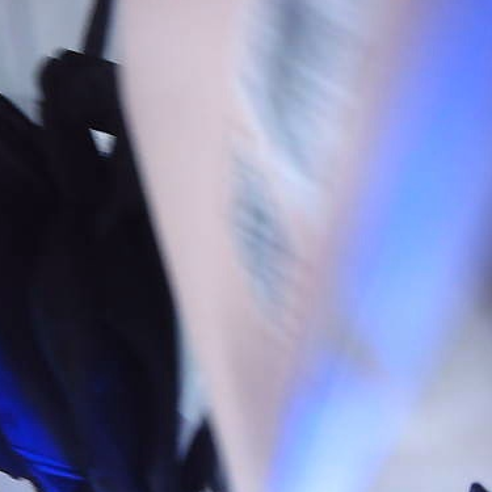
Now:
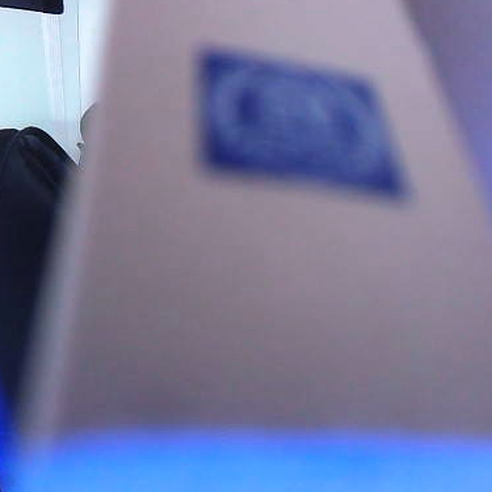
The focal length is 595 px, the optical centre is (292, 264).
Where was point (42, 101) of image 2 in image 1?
[4, 78]
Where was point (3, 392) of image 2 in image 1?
out of view
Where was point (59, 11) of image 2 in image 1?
out of view
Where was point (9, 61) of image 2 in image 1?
out of view
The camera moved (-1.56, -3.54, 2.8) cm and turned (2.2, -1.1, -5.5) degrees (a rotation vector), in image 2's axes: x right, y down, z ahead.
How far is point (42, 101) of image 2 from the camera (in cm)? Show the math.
Same point in image 1: (4, 78)
Lens distortion: small
Corrected for the turn = (4, 78) rotated by (-2.2, 1.1, 5.5) degrees = (39, 79)
Parallax in y = 79 - 101 = -22 px
Pixels from centre = 79 - 264 = -185 px
Depth = (focal length × move down - pixels from centre × move ahead) / parallax = (595 × (-3.54) - (-185) × 2.8) / (-22) = (-2106.3 - (-518)) / (-22) = -1588.3 / (-22) = 72.2 cm
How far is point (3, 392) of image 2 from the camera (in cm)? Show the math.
Same point in image 1: out of view, so can't triangulate
Depth ≈ 35.2 cm
